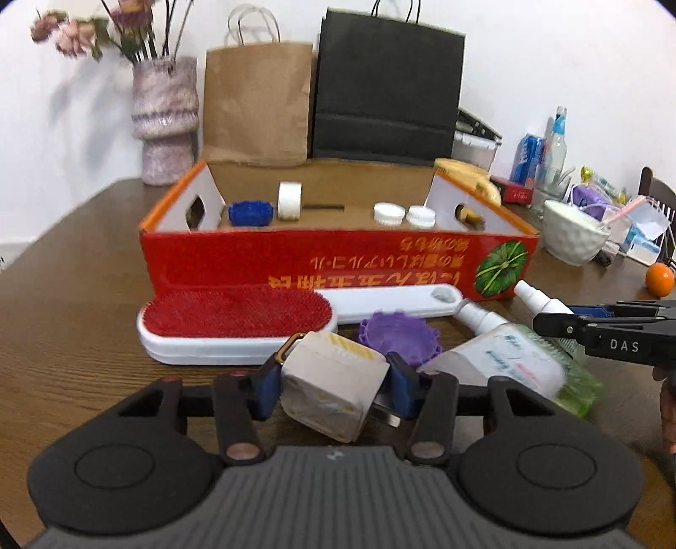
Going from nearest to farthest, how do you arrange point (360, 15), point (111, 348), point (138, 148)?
point (111, 348), point (360, 15), point (138, 148)

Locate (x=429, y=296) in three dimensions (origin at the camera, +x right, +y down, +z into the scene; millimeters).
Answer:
(72, 11, 235)

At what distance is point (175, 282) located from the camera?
203 millimetres

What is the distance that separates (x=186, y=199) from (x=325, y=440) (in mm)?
248

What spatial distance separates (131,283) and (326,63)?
0.441m

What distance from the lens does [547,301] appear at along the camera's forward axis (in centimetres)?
22.3

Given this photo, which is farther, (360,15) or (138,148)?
(138,148)

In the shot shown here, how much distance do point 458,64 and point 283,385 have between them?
1.892 ft

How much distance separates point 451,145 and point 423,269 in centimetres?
39.8

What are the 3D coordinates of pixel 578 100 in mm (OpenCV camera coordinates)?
(650, -488, 551)

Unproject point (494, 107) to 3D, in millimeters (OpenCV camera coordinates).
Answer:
(365, -402, 579)

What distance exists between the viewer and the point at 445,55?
0.424 meters

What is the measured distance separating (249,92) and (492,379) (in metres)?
0.576

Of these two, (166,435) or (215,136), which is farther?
(215,136)

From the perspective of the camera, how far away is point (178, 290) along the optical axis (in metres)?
0.204

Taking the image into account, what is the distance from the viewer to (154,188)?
490 millimetres

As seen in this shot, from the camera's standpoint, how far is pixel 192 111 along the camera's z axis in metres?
0.471

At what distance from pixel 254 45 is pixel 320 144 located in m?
0.237

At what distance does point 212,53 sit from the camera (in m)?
0.447

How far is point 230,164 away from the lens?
14.85 inches

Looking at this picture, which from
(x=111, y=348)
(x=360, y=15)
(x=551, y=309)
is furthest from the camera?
(x=360, y=15)

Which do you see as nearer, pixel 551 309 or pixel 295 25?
pixel 551 309

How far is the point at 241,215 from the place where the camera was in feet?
1.133
